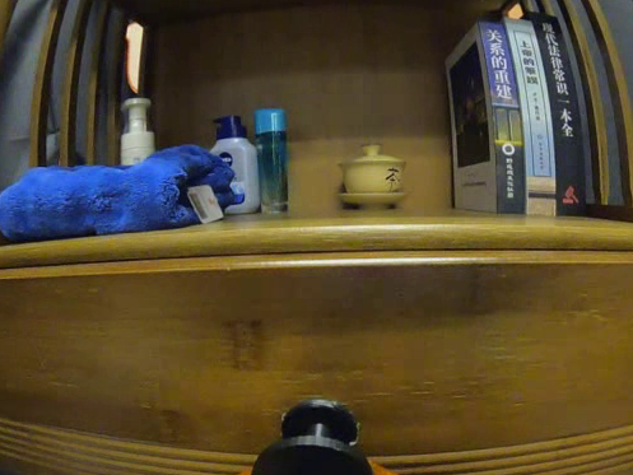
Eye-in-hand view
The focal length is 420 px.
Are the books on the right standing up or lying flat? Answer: Standing upright
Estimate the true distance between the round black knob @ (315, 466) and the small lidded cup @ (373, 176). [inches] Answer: ~16.5 in
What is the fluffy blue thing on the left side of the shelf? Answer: It is a blue towel.
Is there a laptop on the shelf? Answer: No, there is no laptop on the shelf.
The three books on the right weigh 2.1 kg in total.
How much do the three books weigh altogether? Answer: 2.1 kg
